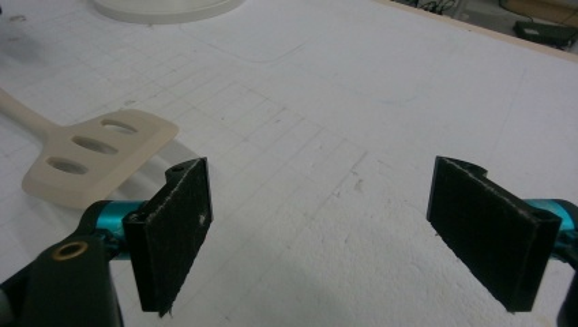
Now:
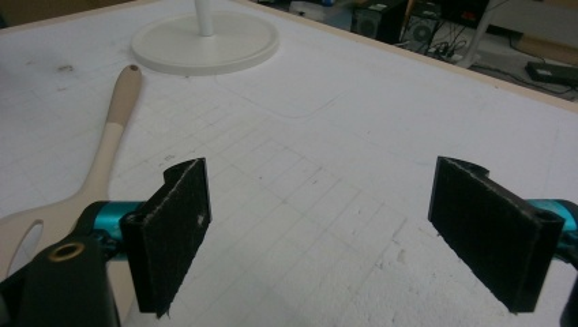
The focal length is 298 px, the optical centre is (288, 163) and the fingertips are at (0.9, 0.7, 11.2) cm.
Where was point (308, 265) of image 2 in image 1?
[266, 194]
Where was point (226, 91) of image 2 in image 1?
[191, 39]
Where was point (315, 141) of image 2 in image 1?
[280, 83]
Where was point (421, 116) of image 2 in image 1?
[390, 59]
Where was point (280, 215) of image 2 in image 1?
[240, 152]
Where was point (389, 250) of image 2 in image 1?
[347, 180]
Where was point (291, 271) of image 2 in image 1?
[248, 201]
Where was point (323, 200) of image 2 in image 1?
[285, 137]
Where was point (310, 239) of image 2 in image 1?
[269, 171]
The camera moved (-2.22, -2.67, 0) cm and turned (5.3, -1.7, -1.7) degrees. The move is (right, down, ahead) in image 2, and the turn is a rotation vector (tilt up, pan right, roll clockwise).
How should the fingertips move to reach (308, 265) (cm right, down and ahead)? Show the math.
Same point in image 1: (266, 194)
Lens distortion: small
Without the rotation = (266, 194) rotated by (-5.3, 1.7, 1.7) degrees = (273, 222)
Disparity in y = 222 - 265 = -43 px
Pixels from centre = 222 - 163 = 59 px
Depth = (focal length * move down - pixels from centre * move ahead) / disparity = (298 * (-2.67) - 59 * 0) / (-43) = (-795.66 - 0) / (-43) = -795.66 / (-43) = 18.5 cm
Right of the camera = (x - centre x) * depth / focal length = (308 - 288) * 18.5 / 298 = 1.2 cm
Down from the camera = (y - centre y) * depth / focal length = (265 - 163) * 18.5 / 298 = 6.3 cm
Offset = (right, down, depth) - fingertips = (1.2, 6.3, 18.5) - (0.9, 0.7, 11.2) = (0.3, 5.6, 7.3) cm
Is that point where the fingertips would close? no
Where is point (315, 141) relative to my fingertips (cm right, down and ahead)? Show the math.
Same point in image 1: (280, 83)
Lens distortion: small
Without the rotation = (280, 83) rotated by (-5.3, 1.7, 1.7) degrees = (291, 112)
Disparity in y = 112 - 141 = -29 px
Pixels from centre = 112 - 163 = -51 px
Depth = (focal length * move down - pixels from centre * move ahead) / disparity = (298 * (-2.67) - (-51) * 0) / (-29) = (-795.66 - 0) / (-29) = -795.66 / (-29) = 27.4 cm
Right of the camera = (x - centre x) * depth / focal length = (315 - 288) * 27.4 / 298 = 2.5 cm
Down from the camera = (y - centre y) * depth / focal length = (141 - 163) * 27.4 / 298 = -2.0 cm
Offset = (right, down, depth) - fingertips = (2.5, -2.0, 27.4) - (0.9, 0.7, 11.2) = (1.6, -2.7, 16.2) cm
Is that point where the fingertips would close? no
